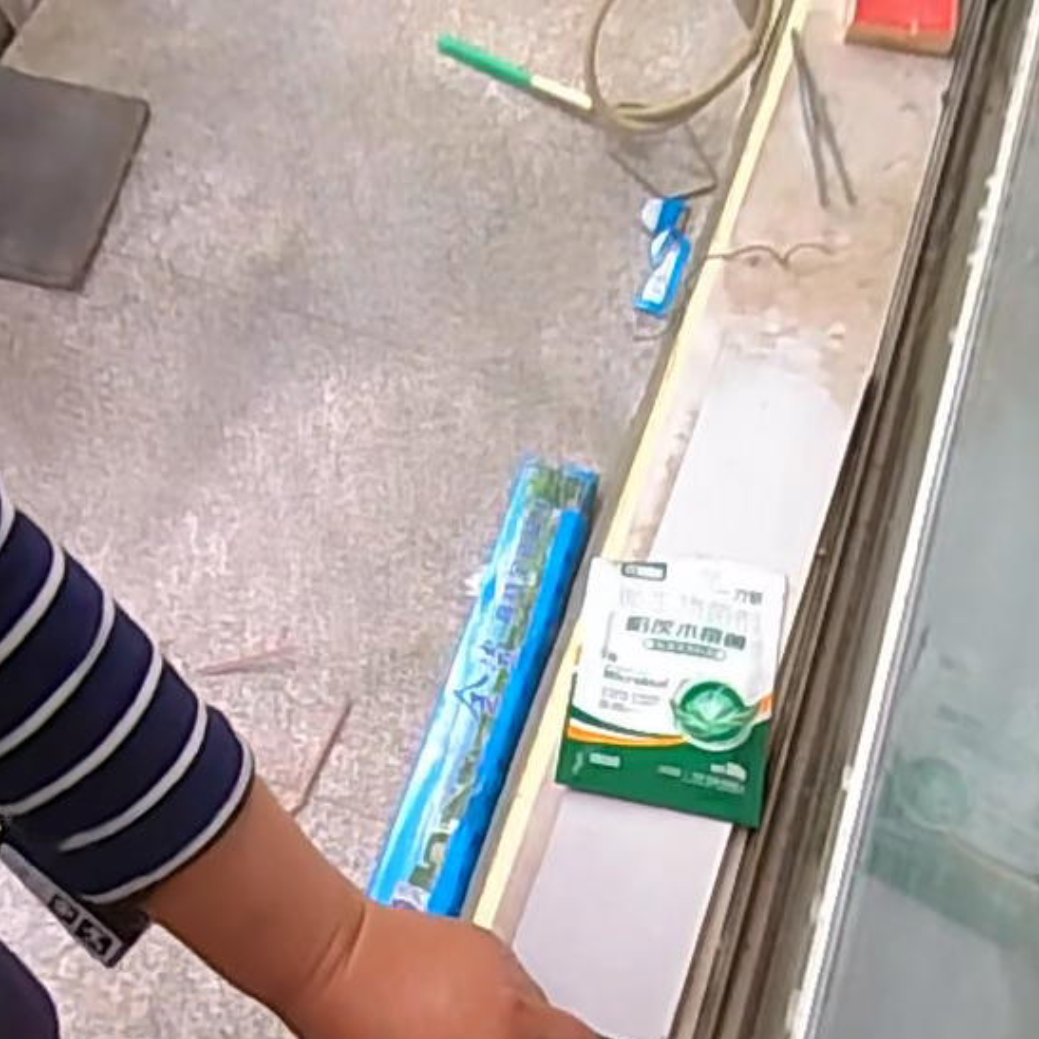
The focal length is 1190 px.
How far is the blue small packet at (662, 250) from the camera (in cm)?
166.0
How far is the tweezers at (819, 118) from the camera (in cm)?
73.6
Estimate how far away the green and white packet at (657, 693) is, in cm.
58.6
